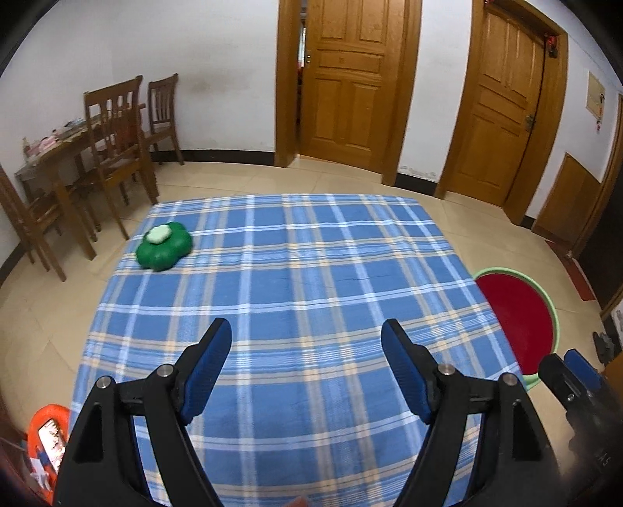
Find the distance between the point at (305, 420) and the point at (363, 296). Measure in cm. about 16.3 cm
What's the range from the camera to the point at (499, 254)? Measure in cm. about 126.6 cm
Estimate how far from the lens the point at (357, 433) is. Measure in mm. about 171 mm
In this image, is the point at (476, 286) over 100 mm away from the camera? yes
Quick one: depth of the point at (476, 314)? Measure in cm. about 26.5 cm
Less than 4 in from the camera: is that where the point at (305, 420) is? no
